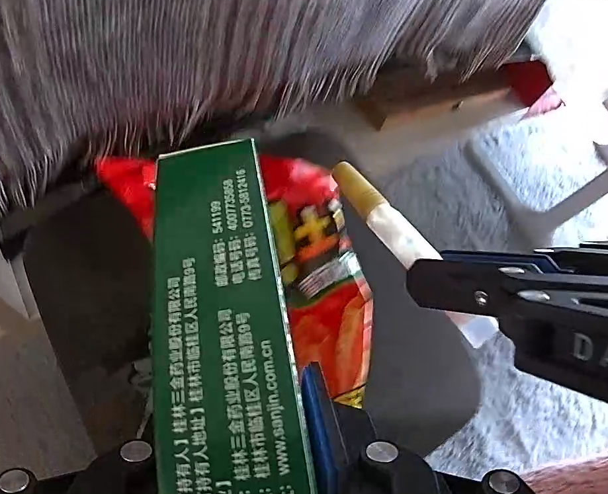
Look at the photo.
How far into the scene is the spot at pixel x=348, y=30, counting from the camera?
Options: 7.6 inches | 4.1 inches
7.6 inches

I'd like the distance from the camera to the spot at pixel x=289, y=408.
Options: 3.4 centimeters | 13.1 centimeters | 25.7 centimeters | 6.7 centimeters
6.7 centimeters

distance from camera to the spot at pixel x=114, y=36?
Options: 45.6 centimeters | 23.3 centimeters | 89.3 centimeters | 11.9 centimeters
11.9 centimeters

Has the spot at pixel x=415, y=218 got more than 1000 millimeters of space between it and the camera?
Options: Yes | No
No

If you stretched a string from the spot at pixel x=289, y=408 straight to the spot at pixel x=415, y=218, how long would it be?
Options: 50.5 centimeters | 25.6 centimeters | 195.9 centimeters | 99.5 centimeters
50.5 centimeters

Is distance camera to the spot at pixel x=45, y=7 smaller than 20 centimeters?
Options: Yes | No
Yes

